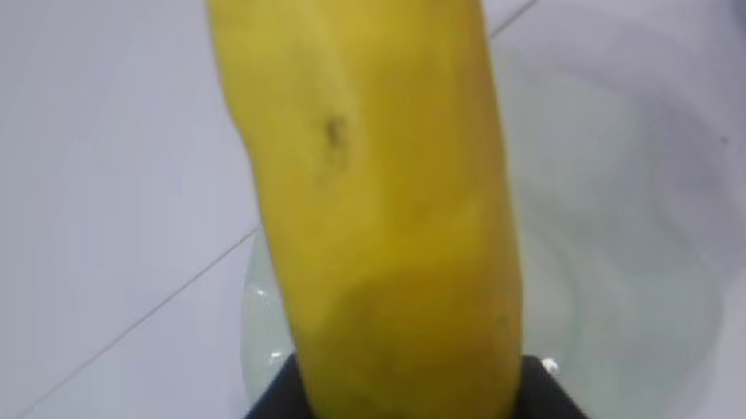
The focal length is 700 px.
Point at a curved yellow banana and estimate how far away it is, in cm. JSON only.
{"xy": [347, 16], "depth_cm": 7.7}
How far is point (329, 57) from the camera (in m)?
0.078
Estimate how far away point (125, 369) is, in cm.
46.2
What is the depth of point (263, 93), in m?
0.082
